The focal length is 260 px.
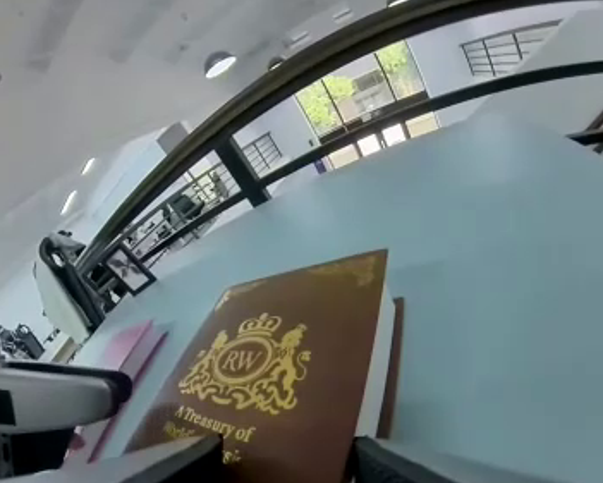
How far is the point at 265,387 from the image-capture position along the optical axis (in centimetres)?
10.4

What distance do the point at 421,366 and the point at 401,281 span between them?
8.1 cm

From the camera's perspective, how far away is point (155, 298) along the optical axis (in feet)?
1.764

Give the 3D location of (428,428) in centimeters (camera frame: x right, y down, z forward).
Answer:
(6.5, 8.7, 9.8)

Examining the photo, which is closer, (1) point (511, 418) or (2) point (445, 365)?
(1) point (511, 418)

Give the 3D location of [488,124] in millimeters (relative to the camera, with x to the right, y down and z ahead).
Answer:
(332, -227, 417)

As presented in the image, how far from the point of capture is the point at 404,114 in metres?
0.630

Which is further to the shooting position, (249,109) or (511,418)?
(249,109)

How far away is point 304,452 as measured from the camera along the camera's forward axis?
0.077 m

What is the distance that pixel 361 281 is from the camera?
131 mm

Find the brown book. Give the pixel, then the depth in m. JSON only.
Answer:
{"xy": [274, 394], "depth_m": 0.100}

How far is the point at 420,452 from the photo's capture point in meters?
0.058

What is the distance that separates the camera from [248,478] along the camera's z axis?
7.4 cm

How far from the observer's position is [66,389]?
0.089 m

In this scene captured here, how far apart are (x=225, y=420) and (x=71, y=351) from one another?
5.108ft

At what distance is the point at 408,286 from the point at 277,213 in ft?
1.276

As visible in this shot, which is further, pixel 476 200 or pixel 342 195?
pixel 342 195

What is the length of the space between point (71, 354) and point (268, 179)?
4.447ft
